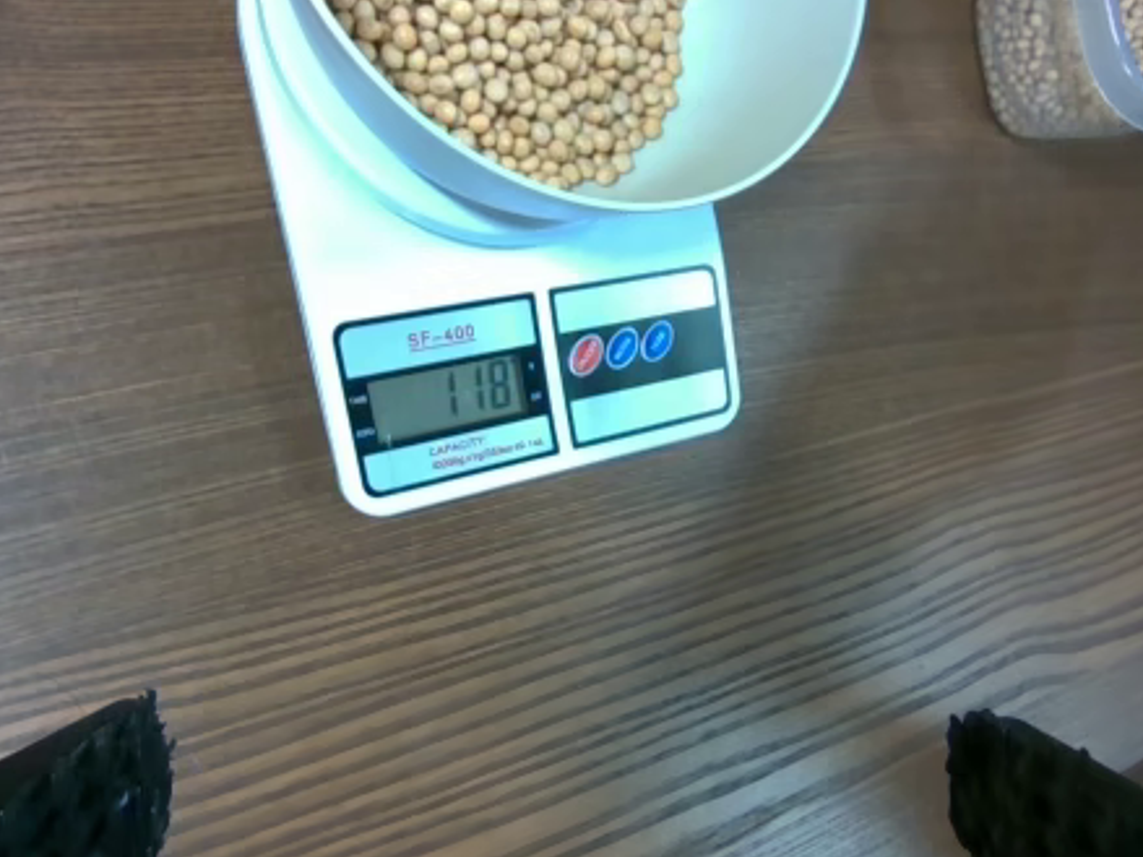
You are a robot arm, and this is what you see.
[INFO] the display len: 0.051 meters
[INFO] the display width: 0.020 meters
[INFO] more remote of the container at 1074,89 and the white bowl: The container
